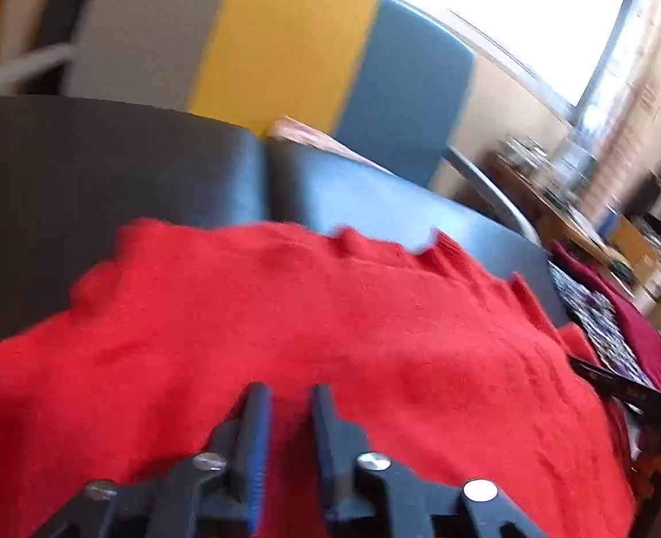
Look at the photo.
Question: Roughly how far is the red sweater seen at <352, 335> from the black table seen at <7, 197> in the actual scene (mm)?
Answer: 246 mm.

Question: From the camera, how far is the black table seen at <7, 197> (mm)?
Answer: 163 mm.

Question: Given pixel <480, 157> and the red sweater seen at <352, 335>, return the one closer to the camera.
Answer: The red sweater seen at <352, 335>.

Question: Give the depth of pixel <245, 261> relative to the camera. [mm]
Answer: 176 mm.

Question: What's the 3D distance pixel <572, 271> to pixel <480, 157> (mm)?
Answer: 980 mm.

